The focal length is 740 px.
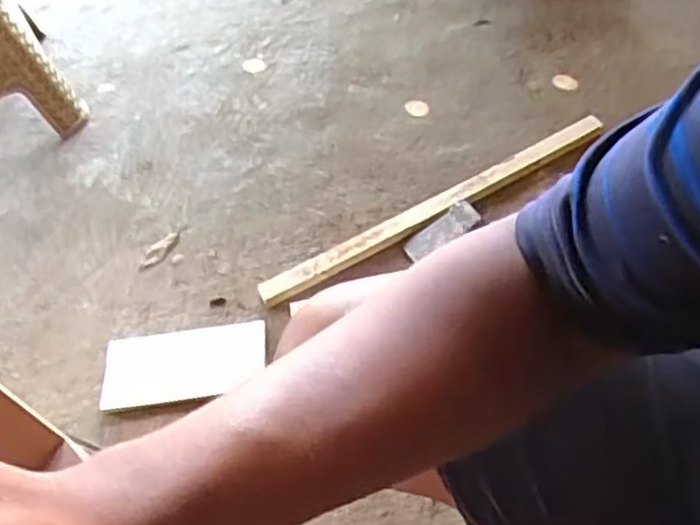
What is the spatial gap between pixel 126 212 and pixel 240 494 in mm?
904

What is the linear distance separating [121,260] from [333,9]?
2.007ft

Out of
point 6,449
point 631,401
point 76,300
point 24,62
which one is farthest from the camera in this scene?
point 24,62

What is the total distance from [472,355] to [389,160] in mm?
809

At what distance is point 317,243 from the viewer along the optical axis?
1.052m

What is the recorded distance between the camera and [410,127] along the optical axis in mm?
1159

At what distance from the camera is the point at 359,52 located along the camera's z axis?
4.235ft

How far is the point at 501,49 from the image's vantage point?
125.2cm

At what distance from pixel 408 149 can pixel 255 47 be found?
392 millimetres

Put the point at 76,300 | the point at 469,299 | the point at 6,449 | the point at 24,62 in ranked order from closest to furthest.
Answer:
the point at 469,299
the point at 6,449
the point at 76,300
the point at 24,62

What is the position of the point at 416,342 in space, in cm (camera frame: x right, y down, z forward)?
(3.0, 3.6, 32.8)

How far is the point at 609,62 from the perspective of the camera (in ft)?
3.882

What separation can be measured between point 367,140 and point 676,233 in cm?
89.1

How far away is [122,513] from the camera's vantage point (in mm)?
250

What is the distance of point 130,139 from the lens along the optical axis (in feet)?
3.851

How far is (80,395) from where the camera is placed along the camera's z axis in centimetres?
96.6

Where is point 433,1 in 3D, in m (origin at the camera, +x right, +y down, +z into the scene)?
(0.154, -0.478, 1.343)

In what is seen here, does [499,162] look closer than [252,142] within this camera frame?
Yes

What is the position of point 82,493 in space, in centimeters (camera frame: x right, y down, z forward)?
(-8.9, 7.7, 25.1)

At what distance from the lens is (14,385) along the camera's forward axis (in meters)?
0.999

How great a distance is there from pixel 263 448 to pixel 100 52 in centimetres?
126.1

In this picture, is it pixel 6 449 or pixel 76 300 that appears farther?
pixel 76 300

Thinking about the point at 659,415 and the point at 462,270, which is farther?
the point at 659,415
